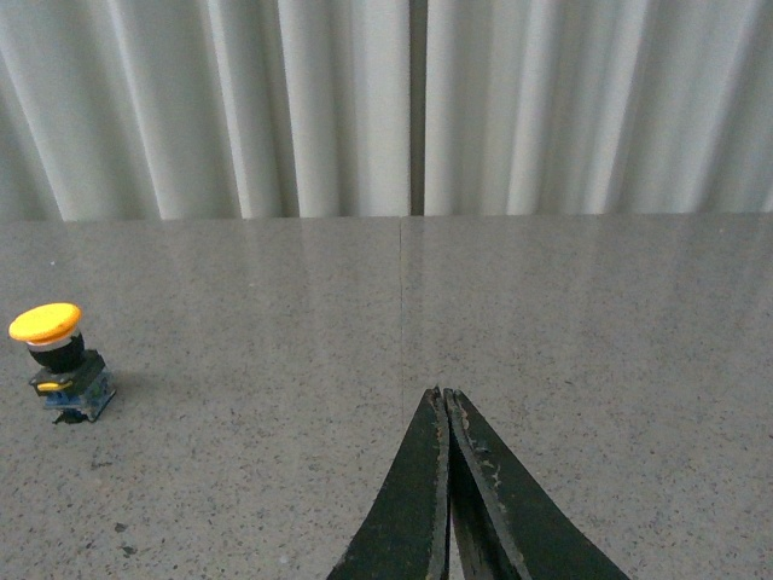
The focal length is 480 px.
The yellow cap at (46, 323): how wide?
(a) 6 cm (b) 10 cm (c) 4 cm
-> (c) 4 cm
At what distance from the camera does the yellow cap at (46, 323) appear?
(a) 56 cm (b) 29 cm (c) 106 cm
-> (b) 29 cm
